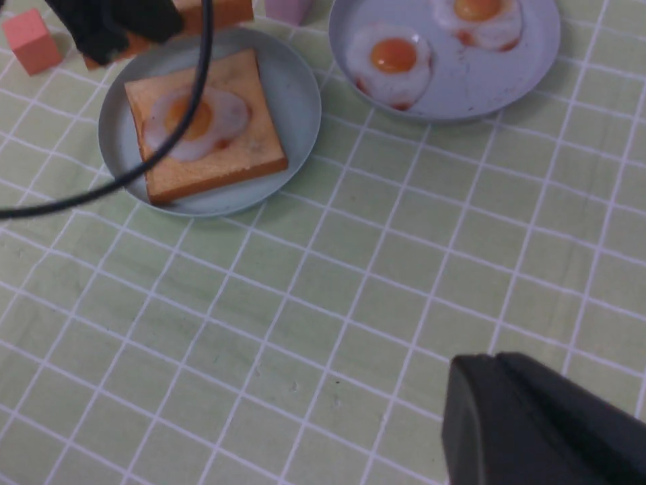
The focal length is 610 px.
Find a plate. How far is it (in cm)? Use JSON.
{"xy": [289, 81], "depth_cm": 52.7}
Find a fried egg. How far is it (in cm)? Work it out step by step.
Pixel: (387, 51)
Edges: (349, 46), (429, 79)
Span in pixels = √((429 − 349)² + (79 − 46)²) = 87 px
Real span ≈ 7.5 cm
Distance = focal length × real span / span in pixels = 610 × 7.5 / 87 = 52.6 cm
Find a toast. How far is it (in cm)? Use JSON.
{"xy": [249, 159], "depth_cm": 48.5}
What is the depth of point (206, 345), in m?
0.450
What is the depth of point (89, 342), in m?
0.464
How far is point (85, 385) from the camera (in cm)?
45.1
